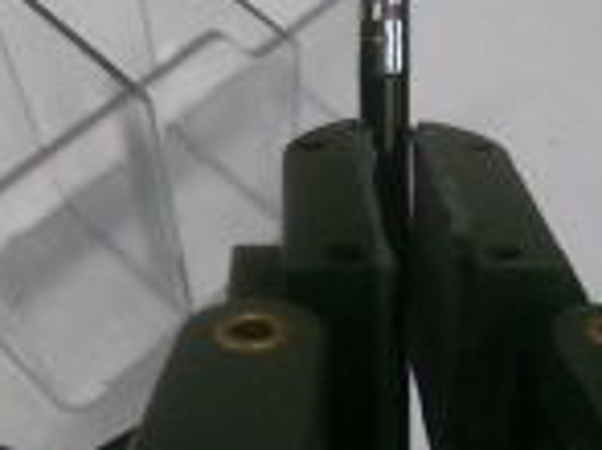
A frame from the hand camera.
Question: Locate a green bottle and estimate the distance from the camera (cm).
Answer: not in view

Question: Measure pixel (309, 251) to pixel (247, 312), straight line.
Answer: 1.0 centimetres

